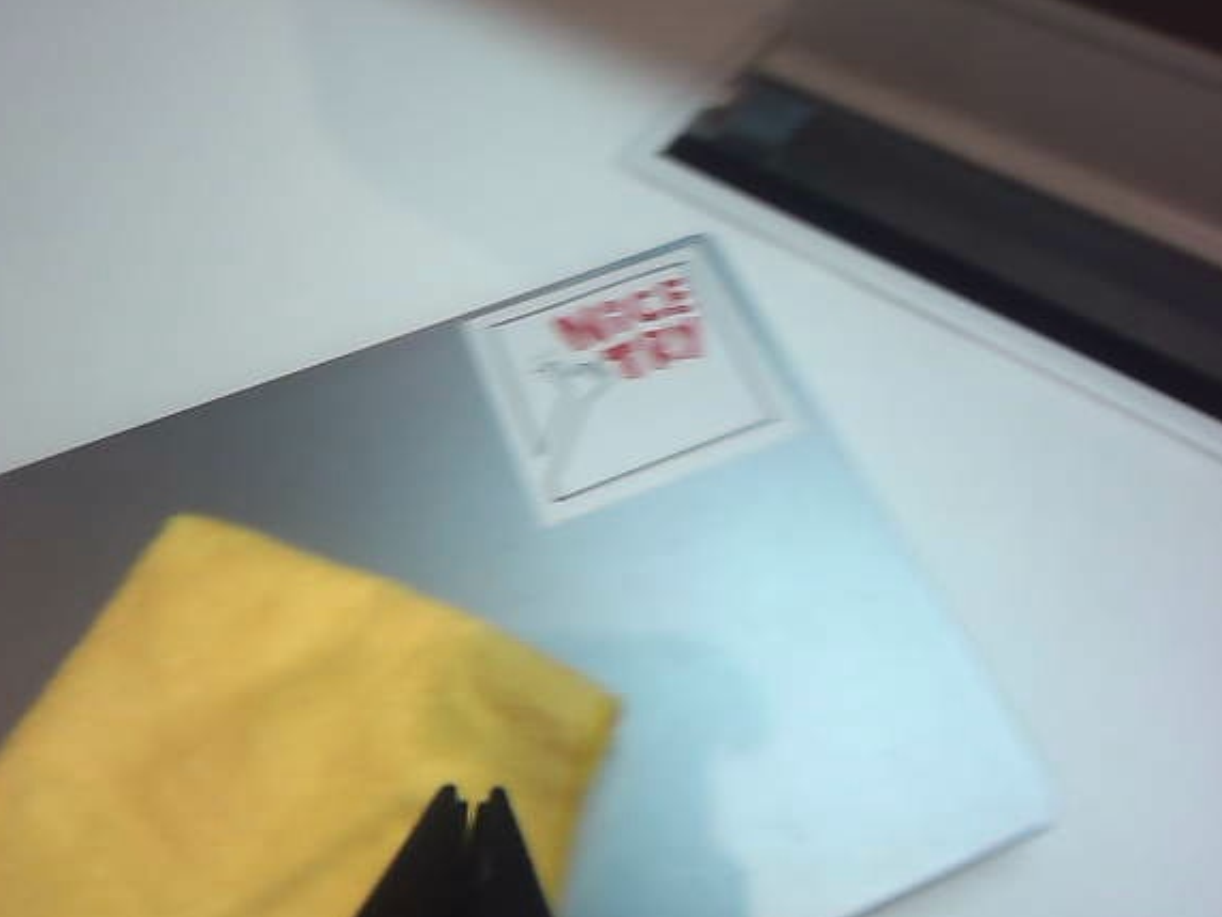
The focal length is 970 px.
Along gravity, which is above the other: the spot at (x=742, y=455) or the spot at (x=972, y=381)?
spot at (x=742, y=455)
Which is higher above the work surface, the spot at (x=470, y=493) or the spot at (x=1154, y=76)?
spot at (x=1154, y=76)
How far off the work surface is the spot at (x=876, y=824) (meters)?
0.021
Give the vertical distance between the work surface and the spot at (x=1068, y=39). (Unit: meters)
0.045
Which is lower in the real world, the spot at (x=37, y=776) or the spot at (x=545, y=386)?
spot at (x=545, y=386)
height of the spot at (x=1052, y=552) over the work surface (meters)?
0.000
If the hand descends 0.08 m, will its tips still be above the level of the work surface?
Yep
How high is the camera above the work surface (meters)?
0.292
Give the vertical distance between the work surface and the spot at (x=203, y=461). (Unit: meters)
0.021
